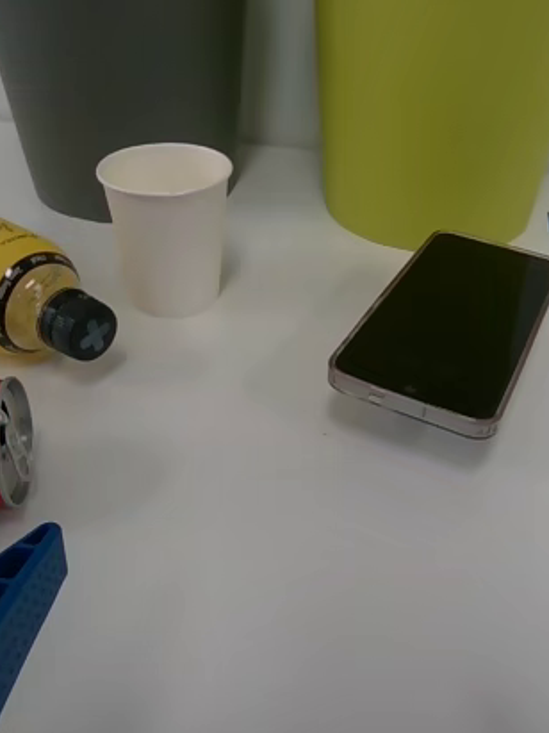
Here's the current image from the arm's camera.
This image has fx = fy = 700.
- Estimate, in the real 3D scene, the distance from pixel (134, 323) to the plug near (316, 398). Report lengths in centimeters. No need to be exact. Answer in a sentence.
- I can't spot any plug.
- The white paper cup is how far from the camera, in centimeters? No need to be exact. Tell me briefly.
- About 36 centimetres.
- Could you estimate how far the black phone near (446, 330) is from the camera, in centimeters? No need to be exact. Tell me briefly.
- 34 centimetres.
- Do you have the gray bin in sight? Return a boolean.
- True
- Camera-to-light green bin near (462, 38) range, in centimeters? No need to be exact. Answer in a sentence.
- Its depth is about 38 centimetres.
